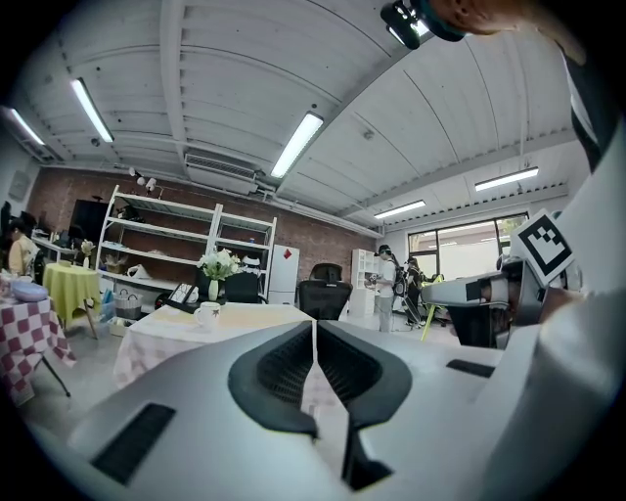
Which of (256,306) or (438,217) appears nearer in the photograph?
(256,306)

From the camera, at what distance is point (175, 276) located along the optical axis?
82.98 inches

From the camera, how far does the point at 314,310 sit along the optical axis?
130.7 cm

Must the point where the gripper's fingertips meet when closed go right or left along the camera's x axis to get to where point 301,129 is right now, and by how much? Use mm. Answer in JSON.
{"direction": "left", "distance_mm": 124}

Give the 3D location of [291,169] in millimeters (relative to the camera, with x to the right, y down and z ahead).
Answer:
(-343, -1328, 2264)

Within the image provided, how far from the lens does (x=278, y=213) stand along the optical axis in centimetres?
334.9

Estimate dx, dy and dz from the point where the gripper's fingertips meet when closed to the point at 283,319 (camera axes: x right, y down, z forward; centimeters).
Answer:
(-16.9, 32.9, 64.5)

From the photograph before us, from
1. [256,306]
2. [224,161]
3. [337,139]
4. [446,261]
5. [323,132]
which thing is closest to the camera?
[256,306]

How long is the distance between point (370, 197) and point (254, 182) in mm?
2522

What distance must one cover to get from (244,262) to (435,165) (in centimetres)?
362.9

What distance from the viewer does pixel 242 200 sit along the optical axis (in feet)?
9.598

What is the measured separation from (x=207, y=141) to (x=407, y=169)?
10.998 ft

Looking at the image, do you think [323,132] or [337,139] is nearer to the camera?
[323,132]

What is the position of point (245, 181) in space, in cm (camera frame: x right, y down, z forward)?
(-122.6, -125.7, 244.7)

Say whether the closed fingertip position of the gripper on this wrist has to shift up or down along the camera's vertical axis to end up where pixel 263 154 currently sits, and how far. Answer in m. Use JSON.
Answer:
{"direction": "up", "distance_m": 1.646}

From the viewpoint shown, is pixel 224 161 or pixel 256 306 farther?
pixel 224 161

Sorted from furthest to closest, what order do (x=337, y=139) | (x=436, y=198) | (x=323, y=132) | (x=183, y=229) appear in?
(x=436, y=198)
(x=183, y=229)
(x=337, y=139)
(x=323, y=132)

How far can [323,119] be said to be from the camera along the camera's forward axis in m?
1.204

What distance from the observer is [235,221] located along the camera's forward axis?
8.181ft

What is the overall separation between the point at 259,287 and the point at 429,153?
3.769 m

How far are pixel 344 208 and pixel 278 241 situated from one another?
202.2cm

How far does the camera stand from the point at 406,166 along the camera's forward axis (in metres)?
2.064

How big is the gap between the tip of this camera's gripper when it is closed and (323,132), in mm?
2013

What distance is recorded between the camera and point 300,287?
123.5 centimetres

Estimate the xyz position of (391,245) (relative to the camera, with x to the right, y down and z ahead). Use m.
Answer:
(2.637, -0.153, 4.587)

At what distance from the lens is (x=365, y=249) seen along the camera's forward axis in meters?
4.843

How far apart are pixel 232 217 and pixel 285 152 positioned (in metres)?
1.372
